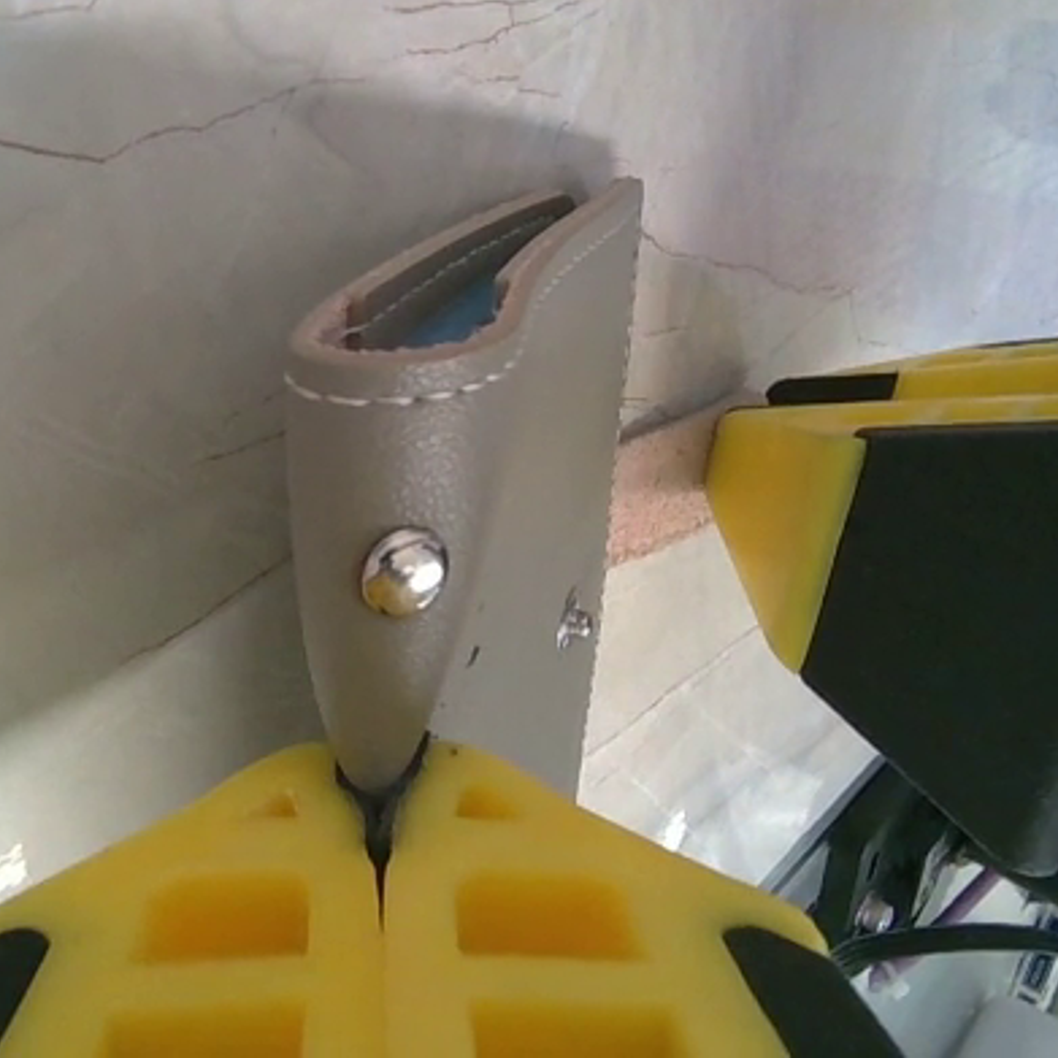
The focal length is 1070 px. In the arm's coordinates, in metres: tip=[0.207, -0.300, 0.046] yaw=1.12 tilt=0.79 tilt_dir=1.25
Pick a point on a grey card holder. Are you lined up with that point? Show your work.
Grey card holder: at (458, 374)
Going straight down, the gripper lands at: (181, 676)
Offset right in the picture ≈ 0.004 m
Offset up in the picture ≈ 0.040 m
Picture right, in the arm's axes = (cos(yaw), sin(yaw)) = (cos(1.12), sin(1.12)) = (0.436, 0.900)
Picture up, in the arm's axes = (-sin(yaw), cos(yaw)) = (-0.900, 0.436)
Move = offset right × picture right + offset up × picture up = 0.004 × (0.436, 0.900) + 0.040 × (-0.900, 0.436) = (-0.034, 0.021) m
Target = tip + move = (0.207, -0.300) + (-0.034, 0.021) = (0.173, -0.279) m
Distance to move = √((-0.034)² + 0.021²) = 0.040 m
Lined up (within 0.02 m)? 0.040 ≥ 0.02, so no
